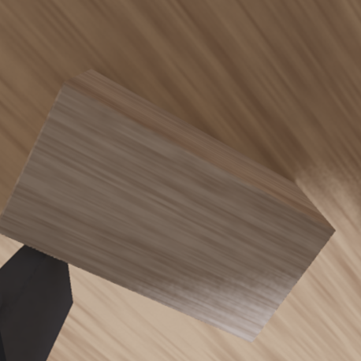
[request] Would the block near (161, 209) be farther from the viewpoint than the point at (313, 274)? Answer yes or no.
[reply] no
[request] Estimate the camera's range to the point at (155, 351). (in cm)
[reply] about 14.0 centimeters
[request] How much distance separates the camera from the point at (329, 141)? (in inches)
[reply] about 4.6 inches
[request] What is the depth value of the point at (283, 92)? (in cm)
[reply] about 11.1 centimeters
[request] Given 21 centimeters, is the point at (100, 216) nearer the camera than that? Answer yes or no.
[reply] yes
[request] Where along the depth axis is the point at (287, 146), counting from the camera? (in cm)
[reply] about 11.6 centimeters
